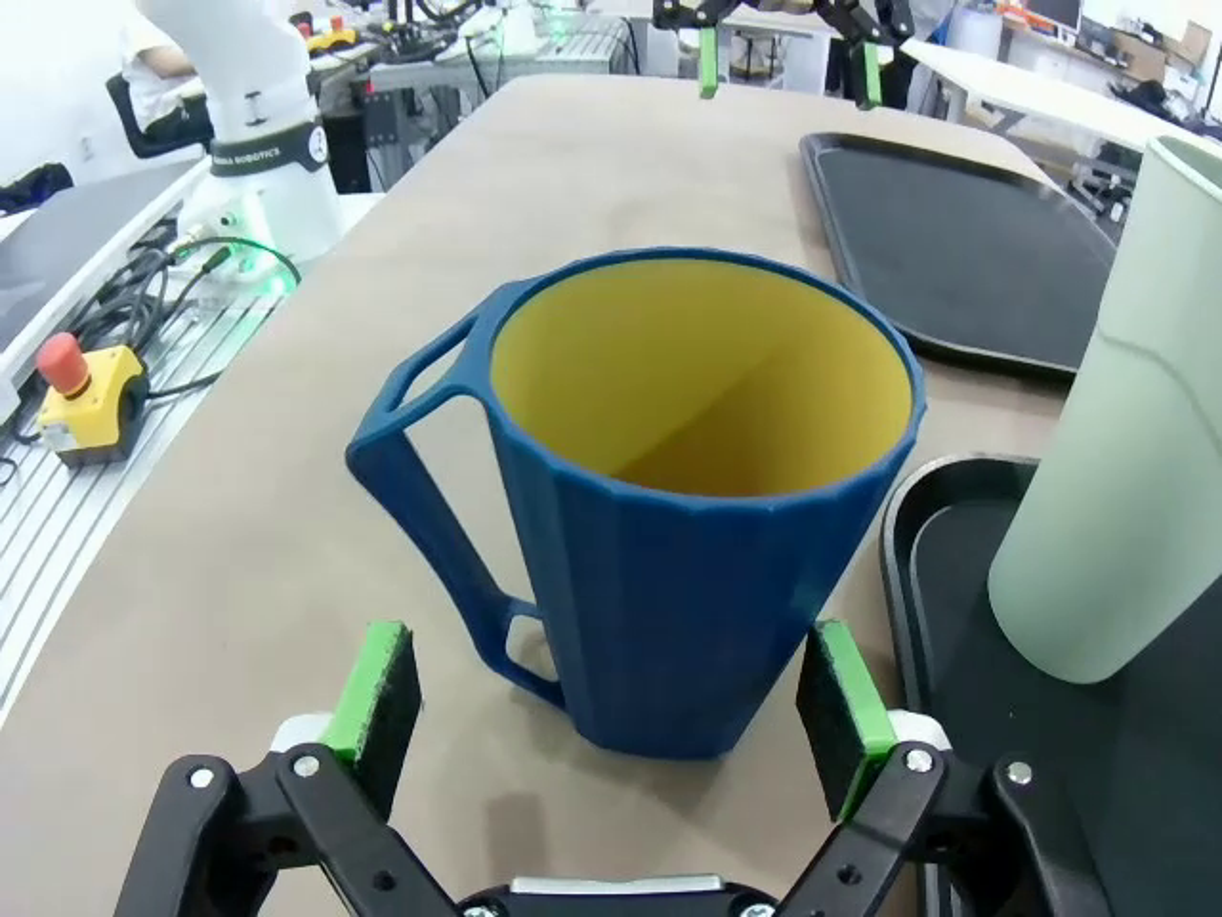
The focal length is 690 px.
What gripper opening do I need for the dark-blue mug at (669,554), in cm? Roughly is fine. 9 cm
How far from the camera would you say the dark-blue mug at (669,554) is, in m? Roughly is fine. 0.10 m
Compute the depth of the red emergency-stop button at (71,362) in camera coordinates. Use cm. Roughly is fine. 40 cm
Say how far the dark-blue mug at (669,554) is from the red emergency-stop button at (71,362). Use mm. 525 mm
